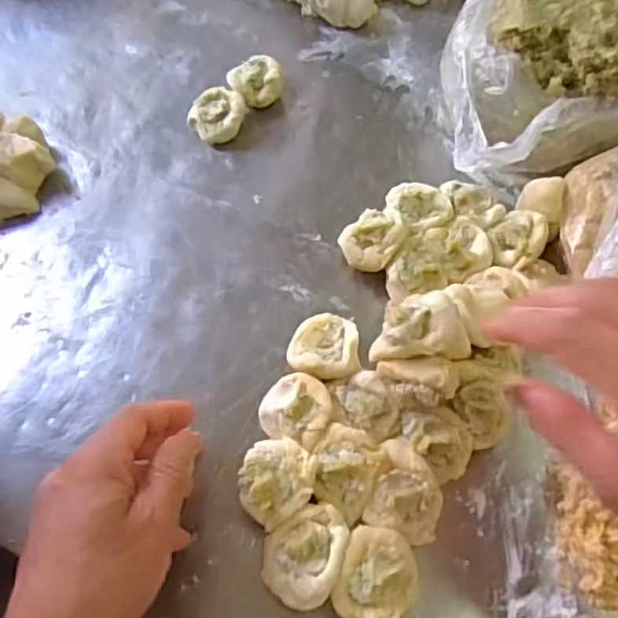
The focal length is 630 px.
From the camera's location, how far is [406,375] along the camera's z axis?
15.27 inches

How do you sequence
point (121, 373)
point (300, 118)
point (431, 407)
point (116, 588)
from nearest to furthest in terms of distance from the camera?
point (116, 588) → point (431, 407) → point (121, 373) → point (300, 118)

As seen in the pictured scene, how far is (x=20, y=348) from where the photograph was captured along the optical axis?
45.6cm

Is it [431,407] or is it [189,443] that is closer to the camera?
[189,443]

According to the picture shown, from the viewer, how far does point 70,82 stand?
588mm

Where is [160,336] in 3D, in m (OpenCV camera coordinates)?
(-0.109, 0.020, 0.458)

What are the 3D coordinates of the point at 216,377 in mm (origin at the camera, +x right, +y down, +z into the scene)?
(-65, 48, 440)

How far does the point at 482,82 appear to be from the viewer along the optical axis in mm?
500

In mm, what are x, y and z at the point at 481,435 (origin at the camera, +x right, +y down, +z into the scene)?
(110, 81, 402)

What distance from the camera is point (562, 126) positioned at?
1.542 feet

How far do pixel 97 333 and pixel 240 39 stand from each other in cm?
32.7

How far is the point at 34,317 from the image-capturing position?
1.539 feet

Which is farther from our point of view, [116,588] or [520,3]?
[520,3]

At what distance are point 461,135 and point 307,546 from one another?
323 mm

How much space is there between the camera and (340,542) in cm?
35.9

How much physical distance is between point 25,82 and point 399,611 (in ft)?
1.807

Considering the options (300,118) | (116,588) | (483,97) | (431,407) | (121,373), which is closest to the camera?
(116,588)

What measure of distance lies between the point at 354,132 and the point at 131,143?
197 mm

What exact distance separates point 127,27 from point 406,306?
0.426 meters

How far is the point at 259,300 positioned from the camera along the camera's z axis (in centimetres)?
46.8

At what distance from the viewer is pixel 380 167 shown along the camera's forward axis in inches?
21.15

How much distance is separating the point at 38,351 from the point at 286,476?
0.695 ft

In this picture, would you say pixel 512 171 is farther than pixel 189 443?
Yes
